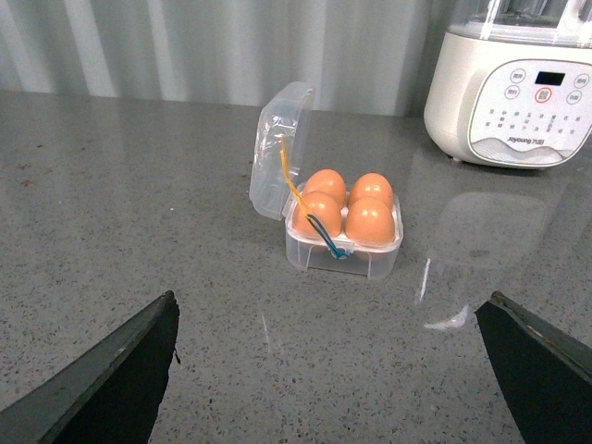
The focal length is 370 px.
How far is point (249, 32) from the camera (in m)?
0.68
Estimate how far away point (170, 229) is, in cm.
35.8
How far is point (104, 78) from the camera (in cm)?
73.9
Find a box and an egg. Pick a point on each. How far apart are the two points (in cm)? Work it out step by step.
Box: pixel (284, 117), depth ≈ 25.9 cm
Egg: pixel (326, 180), depth ≈ 33.3 cm
Gap in the image plane ≈ 5.0 cm
Depth gap = 33.3 − 25.9 = 7.4 cm
Distance = √(gap in the image plane² + depth gap²) = √(5.0² + 7.4²) = 8.9 cm
